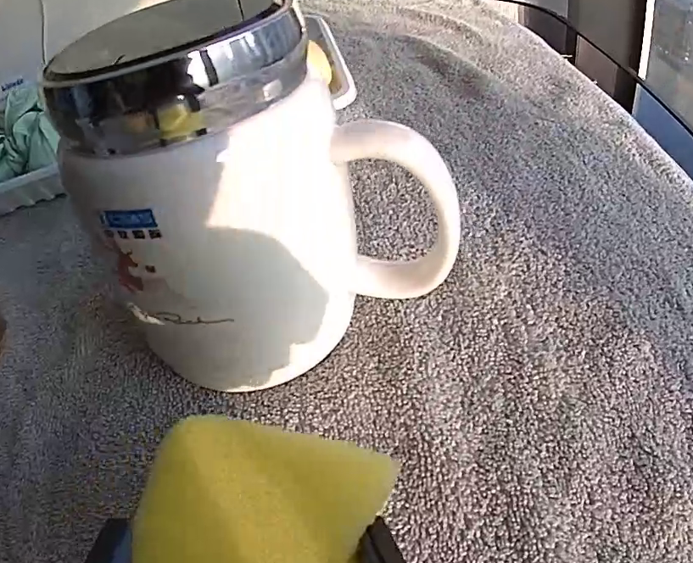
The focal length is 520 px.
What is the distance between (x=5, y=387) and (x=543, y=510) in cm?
22.2

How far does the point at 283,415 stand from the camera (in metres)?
0.174

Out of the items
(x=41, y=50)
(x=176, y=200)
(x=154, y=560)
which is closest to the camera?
(x=154, y=560)

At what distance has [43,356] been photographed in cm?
20.3

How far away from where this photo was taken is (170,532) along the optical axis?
0.314 feet

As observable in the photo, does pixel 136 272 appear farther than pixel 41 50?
No

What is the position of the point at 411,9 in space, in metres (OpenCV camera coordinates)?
(0.079, -0.286, 0.491)

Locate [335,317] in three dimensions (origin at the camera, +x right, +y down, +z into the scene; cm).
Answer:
(-0.4, 1.3, 18.2)

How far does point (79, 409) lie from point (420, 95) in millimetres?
285

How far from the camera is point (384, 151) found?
0.465ft

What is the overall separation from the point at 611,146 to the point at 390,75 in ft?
0.529

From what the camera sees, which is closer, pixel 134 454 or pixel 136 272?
pixel 136 272

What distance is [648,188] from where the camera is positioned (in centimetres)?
26.0

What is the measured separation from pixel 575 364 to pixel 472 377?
42mm

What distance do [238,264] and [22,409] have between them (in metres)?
0.126

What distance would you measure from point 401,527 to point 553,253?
14.1cm

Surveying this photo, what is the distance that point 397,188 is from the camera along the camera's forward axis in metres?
0.263

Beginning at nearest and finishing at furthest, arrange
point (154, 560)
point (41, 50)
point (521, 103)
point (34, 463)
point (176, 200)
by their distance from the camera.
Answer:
point (154, 560) → point (176, 200) → point (34, 463) → point (521, 103) → point (41, 50)

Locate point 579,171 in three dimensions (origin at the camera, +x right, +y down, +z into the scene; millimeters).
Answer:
(132, -67, 269)

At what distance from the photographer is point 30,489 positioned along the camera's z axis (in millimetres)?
156

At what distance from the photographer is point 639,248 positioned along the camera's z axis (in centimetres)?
22.6

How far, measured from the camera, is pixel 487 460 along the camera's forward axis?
15.7cm
